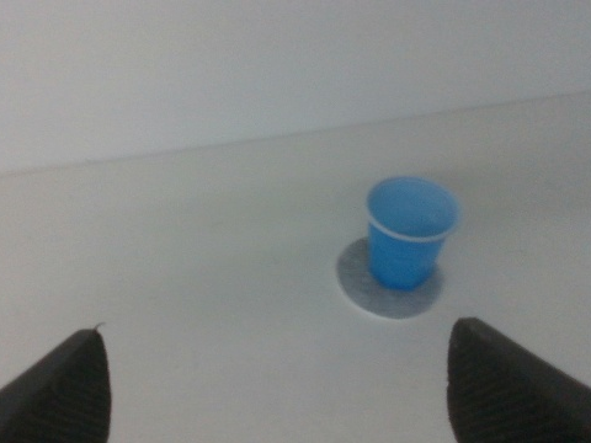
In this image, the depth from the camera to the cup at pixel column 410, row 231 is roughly 44.3 cm.
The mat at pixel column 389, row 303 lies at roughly 45.1 cm from the camera.
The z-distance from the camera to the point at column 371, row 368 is 41.2 cm.
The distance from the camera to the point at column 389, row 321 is 44.1 cm.
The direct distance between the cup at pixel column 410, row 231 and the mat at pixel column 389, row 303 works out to 6.0 cm.
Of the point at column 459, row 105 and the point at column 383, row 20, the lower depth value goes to the point at column 383, row 20.
